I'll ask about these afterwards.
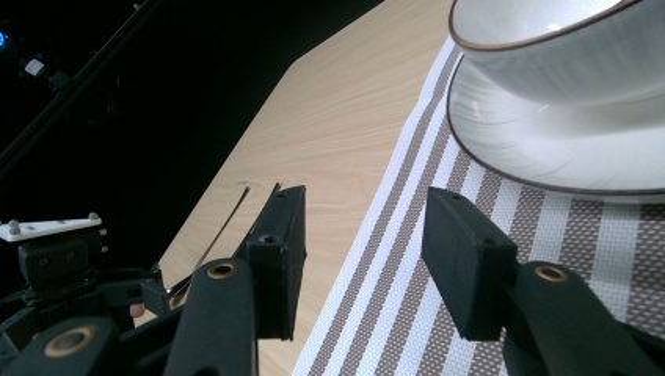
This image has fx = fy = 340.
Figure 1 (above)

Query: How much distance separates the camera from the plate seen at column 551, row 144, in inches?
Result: I'd say 6.1 inches.
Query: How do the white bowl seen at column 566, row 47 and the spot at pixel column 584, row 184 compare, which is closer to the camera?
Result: It looks like the white bowl seen at column 566, row 47 is nearer.
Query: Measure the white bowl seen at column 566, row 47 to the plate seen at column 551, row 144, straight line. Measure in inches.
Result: About 2.6 inches, straight-line.
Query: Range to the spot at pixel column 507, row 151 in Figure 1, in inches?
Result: Maybe 6.4 inches.
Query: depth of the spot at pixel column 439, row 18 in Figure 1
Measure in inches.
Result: 13.5 inches.
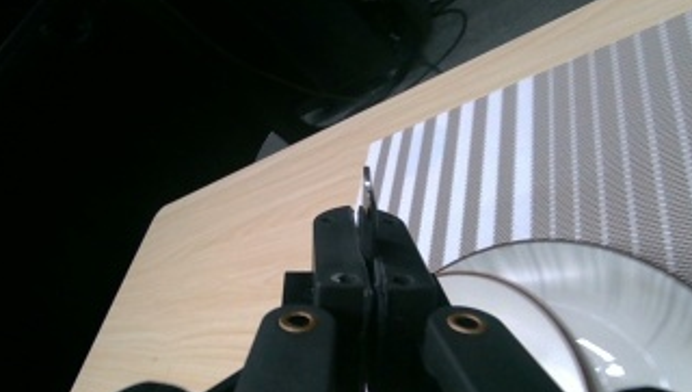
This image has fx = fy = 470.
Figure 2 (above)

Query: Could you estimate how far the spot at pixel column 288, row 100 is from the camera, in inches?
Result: Approximately 66.1 inches.
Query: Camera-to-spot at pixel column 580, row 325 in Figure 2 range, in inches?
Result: The spot at pixel column 580, row 325 in Figure 2 sits about 8.8 inches away.
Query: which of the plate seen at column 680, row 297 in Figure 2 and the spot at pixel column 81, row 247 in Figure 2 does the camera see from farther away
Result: I'd go with the spot at pixel column 81, row 247 in Figure 2.
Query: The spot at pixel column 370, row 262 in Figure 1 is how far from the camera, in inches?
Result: The depth is 8.4 inches.
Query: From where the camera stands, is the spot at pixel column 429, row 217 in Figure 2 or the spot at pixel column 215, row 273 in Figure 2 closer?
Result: That would be the spot at pixel column 429, row 217 in Figure 2.
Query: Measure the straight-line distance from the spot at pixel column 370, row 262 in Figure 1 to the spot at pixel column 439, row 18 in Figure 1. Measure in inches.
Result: Roughly 10.6 inches in a straight line.
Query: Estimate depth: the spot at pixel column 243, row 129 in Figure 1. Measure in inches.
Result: That's 51.8 inches.
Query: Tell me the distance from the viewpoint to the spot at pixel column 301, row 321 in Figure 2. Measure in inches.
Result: Depth: 2.8 inches.
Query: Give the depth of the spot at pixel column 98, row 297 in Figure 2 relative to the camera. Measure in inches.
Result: Its depth is about 48.1 inches.
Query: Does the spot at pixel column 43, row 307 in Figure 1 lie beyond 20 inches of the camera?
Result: no
